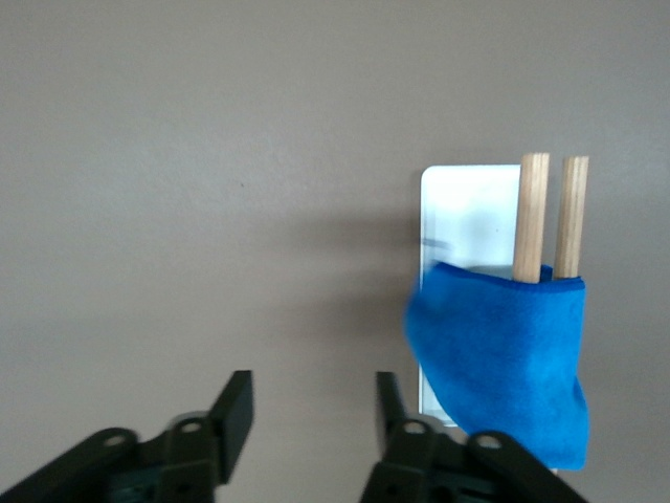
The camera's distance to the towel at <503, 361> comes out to 24.9 cm.
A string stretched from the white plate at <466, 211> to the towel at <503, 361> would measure 15.3 cm.
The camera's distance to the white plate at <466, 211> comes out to 36.0 cm.
